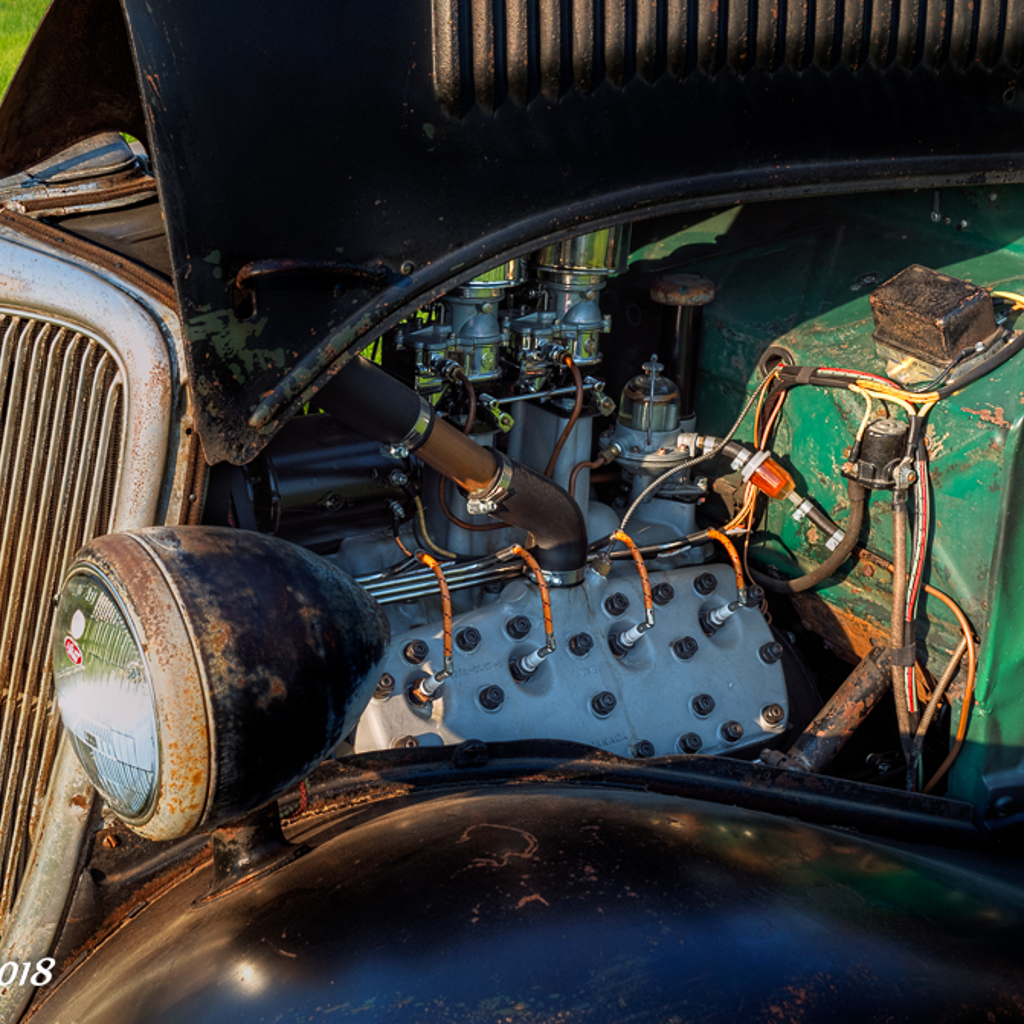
Q: How far does point 278,605 lie from the point of view of this shot in meters? A rough figure will do. Reply in plain English.
A: Roughly 1.2m from the viewpoint.
Q: Estimate the true distance between the black radiator hose at 460,463 and point 278,605. (in meters) A rough figure will do. Reply in plain English.
A: I'd say 0.4m.
Q: Which is the more faraway one, point 583,598 or point 182,144? Reply in plain English.
A: Point 583,598, it's more distant.
Q: Find the depth of the black radiator hose at 460,463. (in meters) A rough figure will do. Reply in plain English.
A: Depth: 1.5m.
Q: depth from camera for point 917,696
(in meters) A rough figure will do. Reply in plain English.
A: Estimated at 1.6m.
Q: Quick check: how far is point 182,144 from point 583,598 in meters? A rough figure will do. Reply in plain English.
A: It's about 0.7m.
